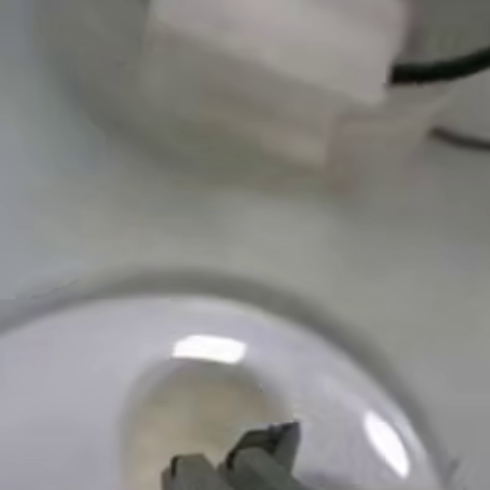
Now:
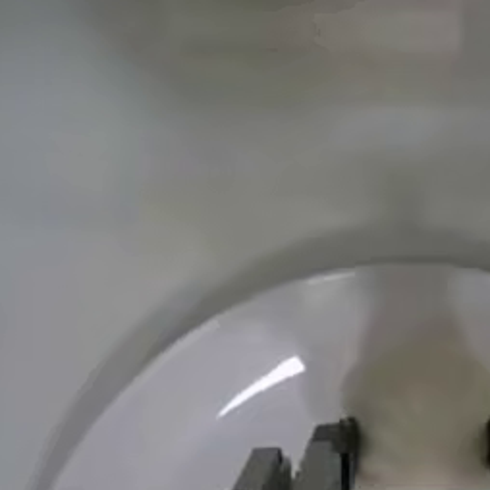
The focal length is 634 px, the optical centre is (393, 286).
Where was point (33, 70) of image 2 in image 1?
[35, 1]
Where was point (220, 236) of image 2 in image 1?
[155, 186]
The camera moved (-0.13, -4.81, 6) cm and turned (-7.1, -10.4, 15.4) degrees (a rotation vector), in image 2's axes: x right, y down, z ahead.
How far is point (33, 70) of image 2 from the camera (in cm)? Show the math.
Same point in image 1: (35, 1)
Lens distortion: small
With the camera's turn undone = (35, 1) rotated by (7.1, 10.4, -15.4) degrees = (90, 22)
Parallax in x = 90 - 33 = 57 px
Pixels from centre = 90 - 393 = -303 px
Depth = (focal length × move right - pixels from centre × move ahead) / parallax = (634 × (-0.13) - (-303) × 6) / 57 = (-82.42 - (-1818)) / 57 = 1735.58 / 57 = 30.4 cm
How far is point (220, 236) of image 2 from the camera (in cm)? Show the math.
Same point in image 1: (155, 186)
Lens distortion: small
With the camera's turn undone = (155, 186) rotated by (7.1, 10.4, -15.4) degrees = (247, 162)
Parallax in y = 162 - 236 = -74 px
Pixels from centre = 162 - 286 = -124 px
Depth = (focal length × move down - pixels from centre × move ahead) / parallax = (634 × (-4.81) - (-124) × 6) / (-74) = (-3049.54 - (-744)) / (-74) = -2305.54 / (-74) = 31.2 cm
